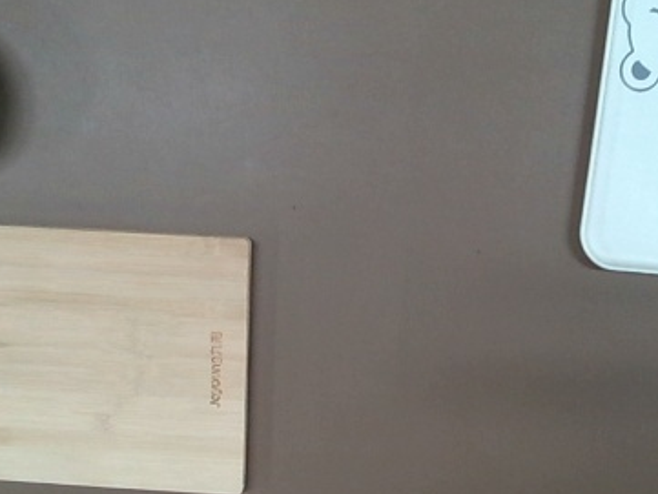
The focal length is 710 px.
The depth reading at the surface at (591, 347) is 63 cm.
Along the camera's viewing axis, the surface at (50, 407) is 65 cm out.
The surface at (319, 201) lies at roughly 63 cm from the camera.
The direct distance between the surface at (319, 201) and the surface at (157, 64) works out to 18 cm.
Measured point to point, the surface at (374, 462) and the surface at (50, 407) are 30 cm apart.
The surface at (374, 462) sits 65 cm from the camera.
